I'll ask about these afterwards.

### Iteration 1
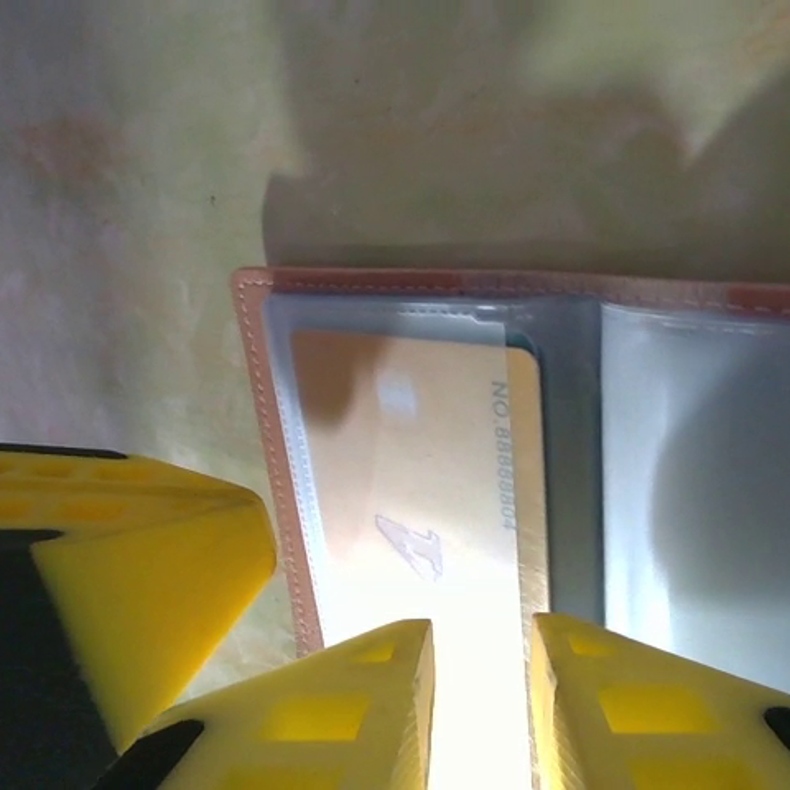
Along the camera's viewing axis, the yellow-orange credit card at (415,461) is 0.113 metres out.
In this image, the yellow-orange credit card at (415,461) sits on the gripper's left.

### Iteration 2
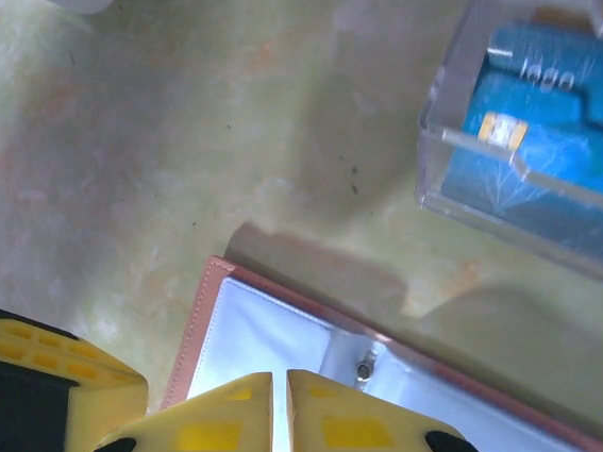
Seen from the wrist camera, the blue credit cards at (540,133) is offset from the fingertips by 0.067 metres to the right.
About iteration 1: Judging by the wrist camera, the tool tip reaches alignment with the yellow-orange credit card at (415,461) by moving up.
